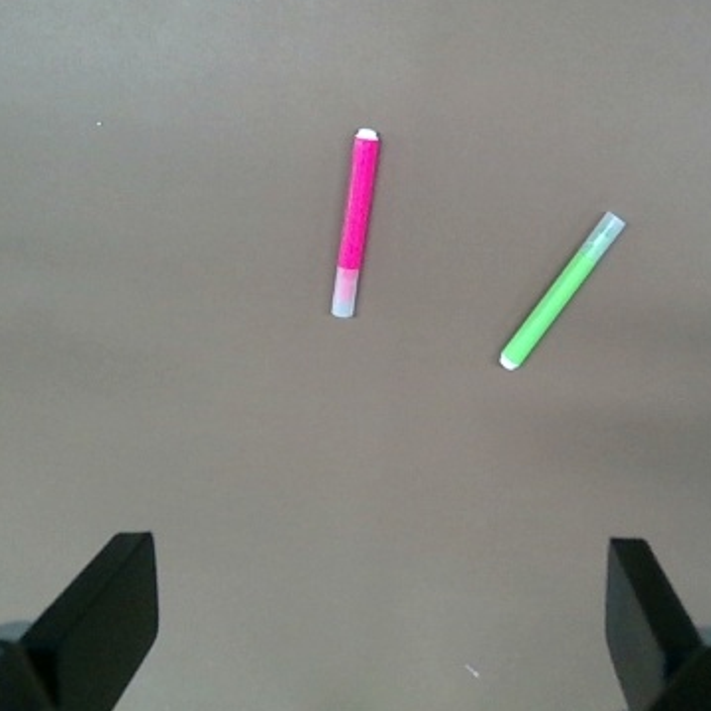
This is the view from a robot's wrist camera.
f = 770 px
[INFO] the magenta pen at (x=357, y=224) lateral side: left
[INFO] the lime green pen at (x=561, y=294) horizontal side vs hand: right
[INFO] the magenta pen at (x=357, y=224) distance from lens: 54cm
